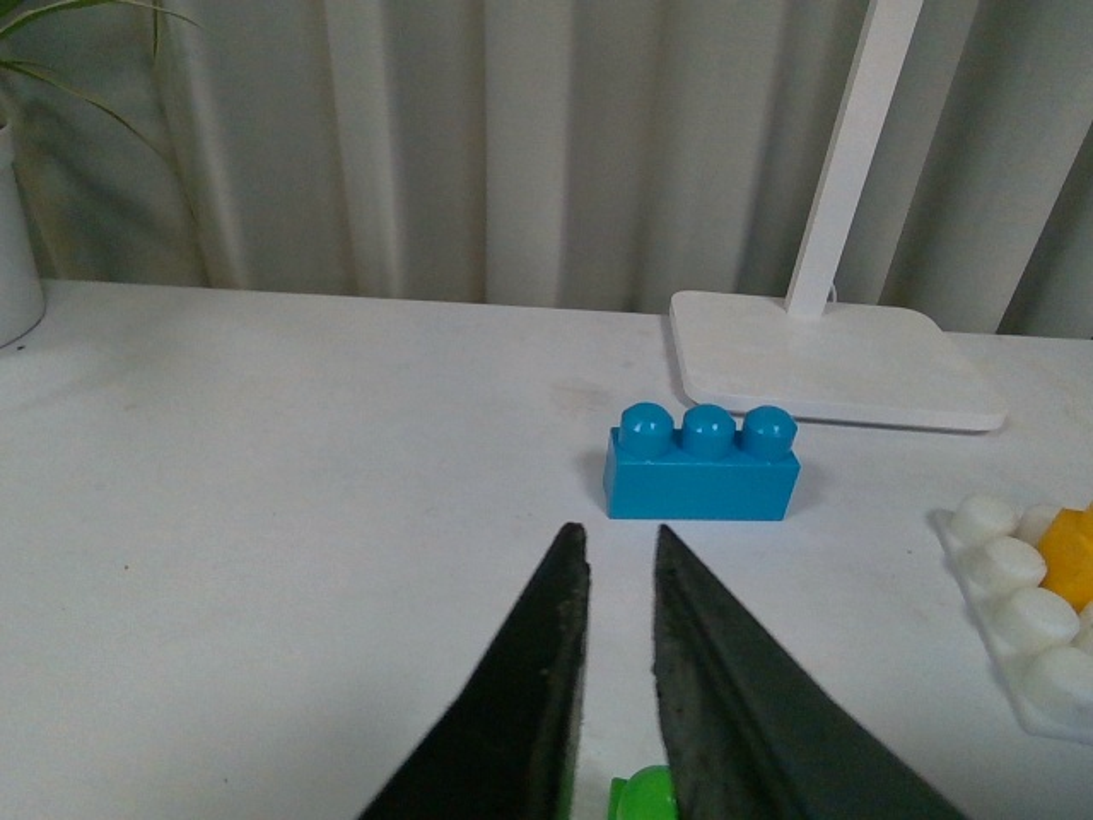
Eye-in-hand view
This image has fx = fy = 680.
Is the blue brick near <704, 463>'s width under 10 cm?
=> Yes
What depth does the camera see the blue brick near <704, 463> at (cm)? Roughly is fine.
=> 35
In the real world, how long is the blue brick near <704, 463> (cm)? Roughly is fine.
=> 10
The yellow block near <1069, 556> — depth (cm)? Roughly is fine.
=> 32
